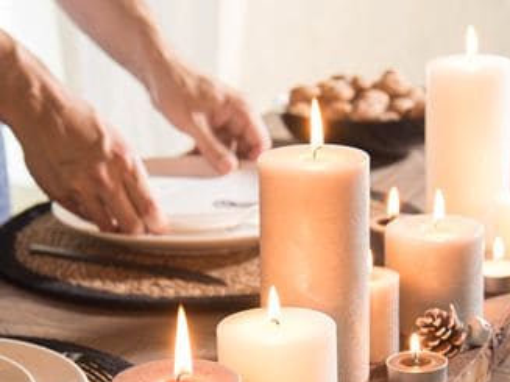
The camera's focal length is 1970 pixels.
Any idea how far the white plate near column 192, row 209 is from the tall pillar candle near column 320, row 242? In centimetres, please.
42.2
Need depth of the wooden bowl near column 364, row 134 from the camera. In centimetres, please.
209.0
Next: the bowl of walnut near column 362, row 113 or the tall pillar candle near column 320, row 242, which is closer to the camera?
tall pillar candle
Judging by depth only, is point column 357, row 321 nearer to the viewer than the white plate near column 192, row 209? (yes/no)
Yes.
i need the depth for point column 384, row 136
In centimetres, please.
209.2
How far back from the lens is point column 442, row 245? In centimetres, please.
154.4
